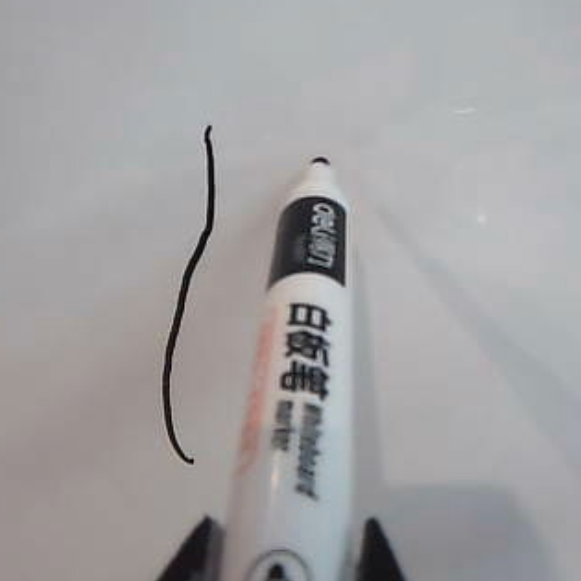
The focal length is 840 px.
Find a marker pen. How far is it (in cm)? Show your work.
Position in the image: (296, 401)
Edges: (248, 405), (353, 419)
Size in the image = √((353 - 248)² + (419 - 405)²) = 106 px
Physical size ≈ 1.4 cm
Distance from the camera = focal length × physical size / size in the image = 840 × 1.4 / 106 = 11.1 cm
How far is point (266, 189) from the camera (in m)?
0.212
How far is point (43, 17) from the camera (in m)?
0.224
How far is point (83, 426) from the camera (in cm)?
28.1
